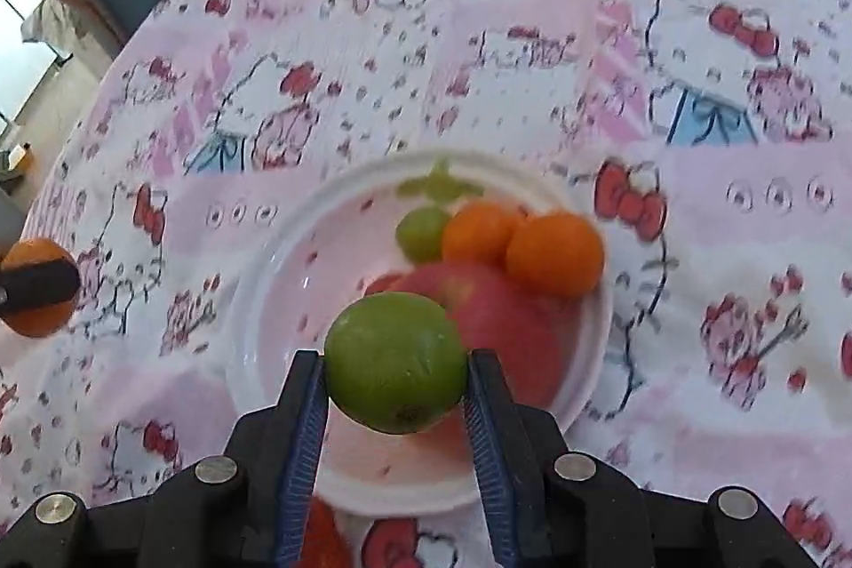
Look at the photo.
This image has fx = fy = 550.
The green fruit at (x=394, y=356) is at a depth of 4.5 inches.
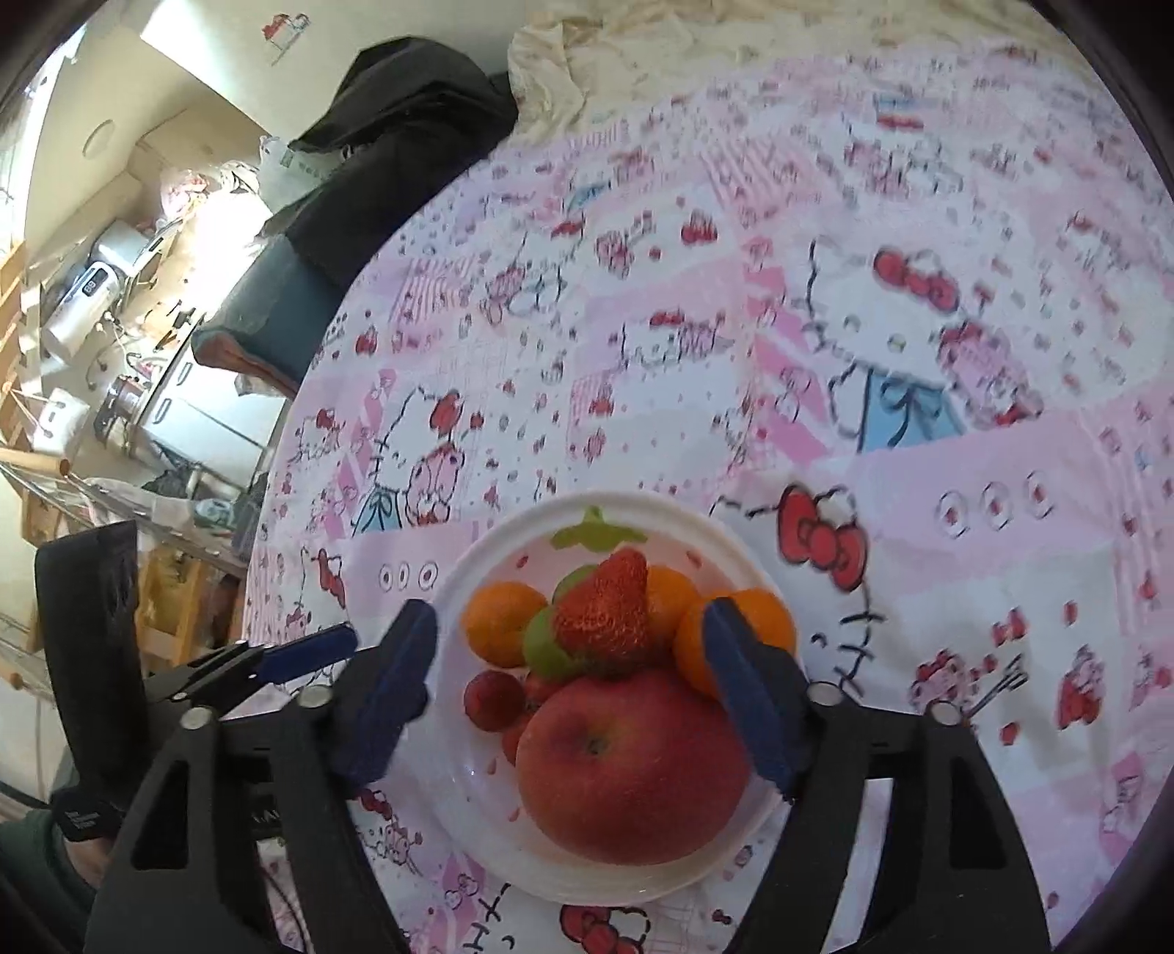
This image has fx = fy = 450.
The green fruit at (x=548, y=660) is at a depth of 6.7 inches.
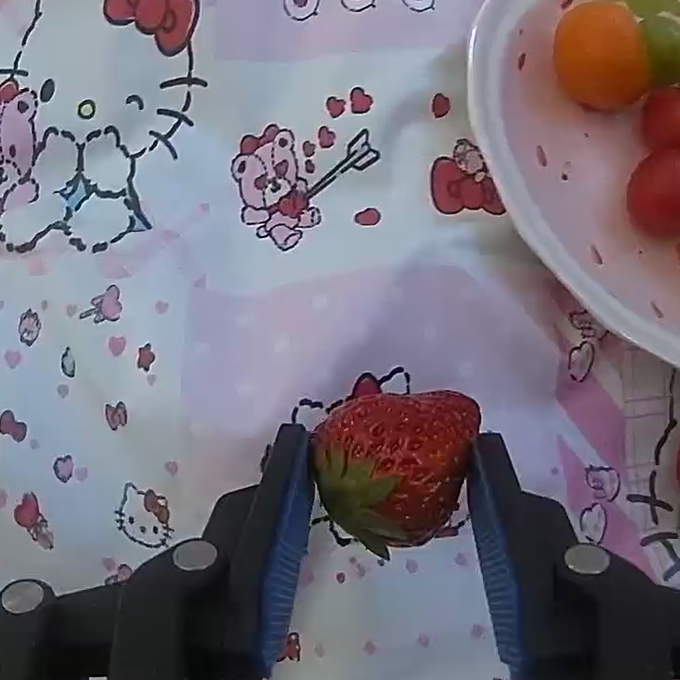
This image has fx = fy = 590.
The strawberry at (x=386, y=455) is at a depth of 4.2 inches.
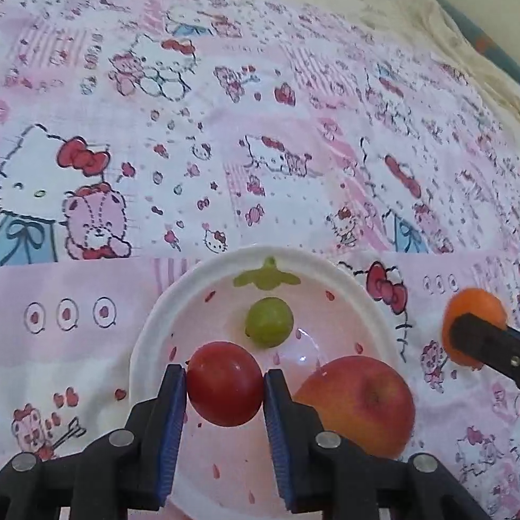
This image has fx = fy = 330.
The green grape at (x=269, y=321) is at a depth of 8.3 inches.
